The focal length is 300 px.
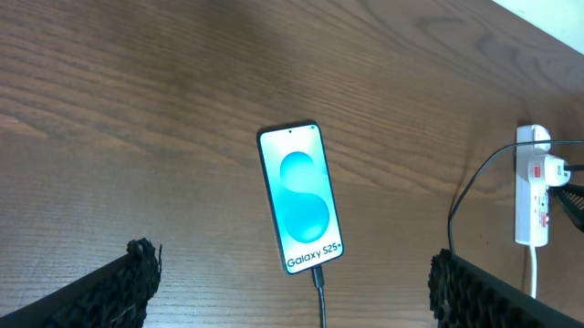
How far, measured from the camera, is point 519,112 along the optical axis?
52.8 cm

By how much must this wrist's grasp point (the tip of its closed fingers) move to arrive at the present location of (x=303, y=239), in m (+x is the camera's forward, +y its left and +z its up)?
(0.228, -0.010, -0.048)

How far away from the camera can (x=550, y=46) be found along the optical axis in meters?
0.587

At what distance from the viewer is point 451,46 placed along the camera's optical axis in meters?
0.459

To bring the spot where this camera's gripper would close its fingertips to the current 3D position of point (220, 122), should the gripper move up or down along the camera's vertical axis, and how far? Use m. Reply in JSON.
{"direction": "up", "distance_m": 0.076}

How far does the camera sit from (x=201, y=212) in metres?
0.289

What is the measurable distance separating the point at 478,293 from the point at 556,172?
53.3cm

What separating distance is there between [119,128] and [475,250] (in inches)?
19.97

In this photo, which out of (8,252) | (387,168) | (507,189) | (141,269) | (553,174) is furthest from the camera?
(507,189)

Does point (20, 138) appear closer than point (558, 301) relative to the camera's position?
Yes

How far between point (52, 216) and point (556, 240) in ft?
2.523

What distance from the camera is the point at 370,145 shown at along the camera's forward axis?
1.250ft

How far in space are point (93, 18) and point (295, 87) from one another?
0.653 ft

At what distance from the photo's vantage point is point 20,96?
0.769 feet

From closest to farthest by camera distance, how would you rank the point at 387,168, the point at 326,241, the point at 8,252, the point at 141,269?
the point at 141,269 → the point at 8,252 → the point at 326,241 → the point at 387,168

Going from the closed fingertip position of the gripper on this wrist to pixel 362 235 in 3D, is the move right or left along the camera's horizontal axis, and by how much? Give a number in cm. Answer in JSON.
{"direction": "right", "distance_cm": 8.6}

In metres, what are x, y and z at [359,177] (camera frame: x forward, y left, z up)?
(0.371, -0.082, -0.016)

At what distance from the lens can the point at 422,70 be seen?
1.405ft

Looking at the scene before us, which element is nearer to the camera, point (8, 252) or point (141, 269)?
point (141, 269)

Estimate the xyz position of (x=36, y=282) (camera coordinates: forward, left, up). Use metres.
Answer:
(0.233, 0.205, -0.094)

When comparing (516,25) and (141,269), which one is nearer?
(141,269)

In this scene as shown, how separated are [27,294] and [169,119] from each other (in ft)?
0.584

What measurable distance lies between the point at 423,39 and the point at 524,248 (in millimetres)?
400

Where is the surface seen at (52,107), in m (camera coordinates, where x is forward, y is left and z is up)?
(0.243, 0.200, 0.047)

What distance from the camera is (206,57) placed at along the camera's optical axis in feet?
0.978

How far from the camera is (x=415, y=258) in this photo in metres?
0.404

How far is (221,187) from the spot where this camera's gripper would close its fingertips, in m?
0.216
